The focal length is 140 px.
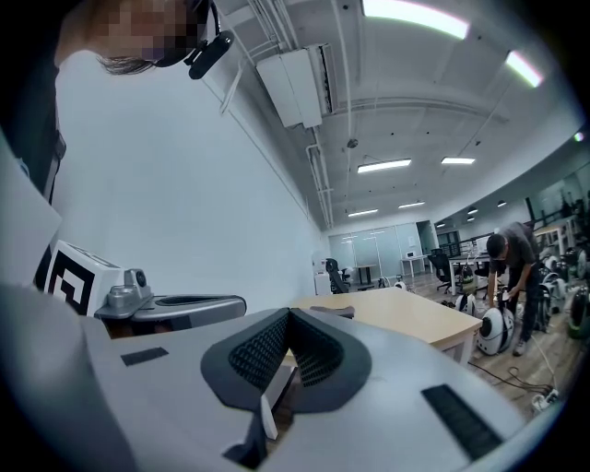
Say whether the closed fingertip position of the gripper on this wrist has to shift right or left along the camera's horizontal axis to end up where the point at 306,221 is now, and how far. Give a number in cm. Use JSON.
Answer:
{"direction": "right", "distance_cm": 28.4}

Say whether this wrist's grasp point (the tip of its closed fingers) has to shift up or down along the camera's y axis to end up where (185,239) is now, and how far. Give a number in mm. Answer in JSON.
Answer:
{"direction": "up", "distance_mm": 48}

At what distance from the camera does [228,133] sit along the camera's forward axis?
738 mm

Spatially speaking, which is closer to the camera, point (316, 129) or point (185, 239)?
point (185, 239)

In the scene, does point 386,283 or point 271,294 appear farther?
point 386,283

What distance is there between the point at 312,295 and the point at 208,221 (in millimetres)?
2187

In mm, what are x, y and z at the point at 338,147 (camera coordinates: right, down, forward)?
(1001, -2010, 2672)

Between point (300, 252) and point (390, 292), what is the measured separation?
129.7 centimetres

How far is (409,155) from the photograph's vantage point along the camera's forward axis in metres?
2.746

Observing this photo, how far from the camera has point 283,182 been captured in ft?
5.705

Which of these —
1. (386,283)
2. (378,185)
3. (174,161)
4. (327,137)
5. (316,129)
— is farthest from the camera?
(378,185)

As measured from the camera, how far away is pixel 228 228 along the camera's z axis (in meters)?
0.692

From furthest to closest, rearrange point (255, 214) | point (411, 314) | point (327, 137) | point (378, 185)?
point (378, 185), point (327, 137), point (255, 214), point (411, 314)

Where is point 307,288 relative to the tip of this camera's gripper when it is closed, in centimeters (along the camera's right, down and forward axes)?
(22.5, 72.7, 197.9)

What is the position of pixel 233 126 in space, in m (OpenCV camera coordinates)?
(-0.426, -0.796, 0.793)

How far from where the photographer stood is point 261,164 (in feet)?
3.882

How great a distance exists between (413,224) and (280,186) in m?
5.478

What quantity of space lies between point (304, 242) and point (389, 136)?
118.45 inches

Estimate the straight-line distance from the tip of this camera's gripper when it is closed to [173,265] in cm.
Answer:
49.4

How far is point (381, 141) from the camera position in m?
2.452

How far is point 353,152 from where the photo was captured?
9.316ft

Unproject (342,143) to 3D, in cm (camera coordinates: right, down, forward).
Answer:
(105.5, -203.8, 256.5)

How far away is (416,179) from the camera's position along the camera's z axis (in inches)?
148.24

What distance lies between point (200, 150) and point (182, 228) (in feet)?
1.309

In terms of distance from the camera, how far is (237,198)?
31.51 inches

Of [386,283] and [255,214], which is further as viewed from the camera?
[386,283]

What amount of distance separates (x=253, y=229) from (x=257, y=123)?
1264 mm
